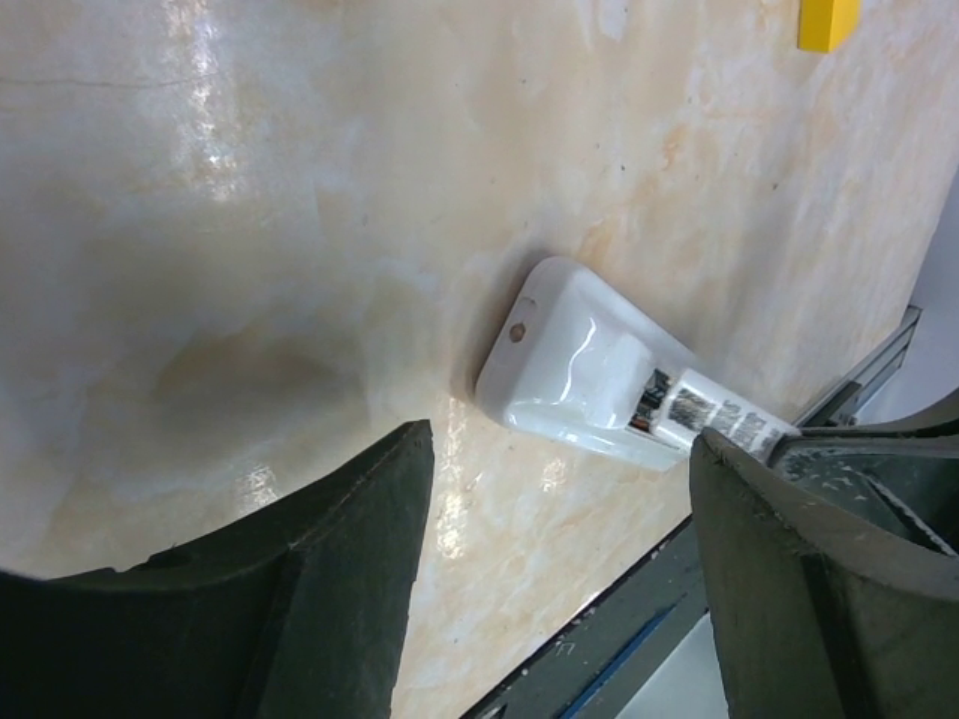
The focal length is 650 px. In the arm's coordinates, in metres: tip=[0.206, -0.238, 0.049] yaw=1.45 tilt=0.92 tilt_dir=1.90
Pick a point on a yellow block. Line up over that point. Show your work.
Yellow block: at (821, 36)
Spot straight below the gripper: (444, 385)
Error right in the image: about 0.182 m
Error up in the image: about 0.077 m
Image right, in the arm's axes = (cos(yaw), sin(yaw)) = (cos(1.45), sin(1.45)) = (0.121, 0.993)
Image up, in the arm's axes = (-sin(yaw), cos(yaw)) = (-0.993, 0.121)
Move = error right * image right + error up * image up = 0.182 * (0.121, 0.993) + 0.077 * (-0.993, 0.121) = (-0.054, 0.190) m
Goal = tip + move = (0.206, -0.238) + (-0.054, 0.190) = (0.152, -0.048) m
Distance to move = sqrt((-0.054)^2 + 0.190^2) = 0.198 m
Lined up before moving (within 0.02 m)? 0.198 >= 0.02, so no
